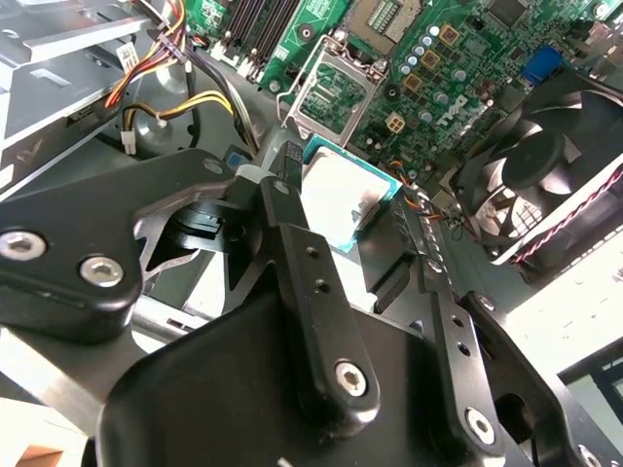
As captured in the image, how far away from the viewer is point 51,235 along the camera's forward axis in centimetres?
6.8

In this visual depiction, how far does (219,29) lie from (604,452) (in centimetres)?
29.1

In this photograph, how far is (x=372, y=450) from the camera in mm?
64

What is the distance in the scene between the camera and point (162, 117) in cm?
25.2

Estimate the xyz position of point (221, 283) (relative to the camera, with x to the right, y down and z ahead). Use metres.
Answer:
(-0.048, 0.028, 0.210)

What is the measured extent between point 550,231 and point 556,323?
31.9cm

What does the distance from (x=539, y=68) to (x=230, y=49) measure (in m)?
0.212

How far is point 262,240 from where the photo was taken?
10.1 centimetres

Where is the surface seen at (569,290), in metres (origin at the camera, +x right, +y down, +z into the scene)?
(0.122, 0.028, 0.179)

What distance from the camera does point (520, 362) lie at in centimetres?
10.2

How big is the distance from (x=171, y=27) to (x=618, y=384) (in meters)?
1.603

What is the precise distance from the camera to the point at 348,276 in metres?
0.201

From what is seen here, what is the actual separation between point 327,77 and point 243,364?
0.826 ft

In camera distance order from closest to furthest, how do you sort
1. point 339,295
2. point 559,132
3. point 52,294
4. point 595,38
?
1. point 52,294
2. point 339,295
3. point 559,132
4. point 595,38

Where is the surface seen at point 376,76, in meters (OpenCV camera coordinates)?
(0.047, -0.110, 0.271)

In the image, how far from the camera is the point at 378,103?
11.25 inches

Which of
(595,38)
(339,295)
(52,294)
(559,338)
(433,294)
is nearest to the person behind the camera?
(52,294)

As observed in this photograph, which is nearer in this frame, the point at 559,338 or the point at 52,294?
the point at 52,294

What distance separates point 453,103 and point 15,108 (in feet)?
0.900

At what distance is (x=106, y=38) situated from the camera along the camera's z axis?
207 millimetres

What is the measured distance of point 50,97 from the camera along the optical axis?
0.722 ft

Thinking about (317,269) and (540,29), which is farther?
(540,29)

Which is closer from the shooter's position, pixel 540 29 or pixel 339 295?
pixel 339 295
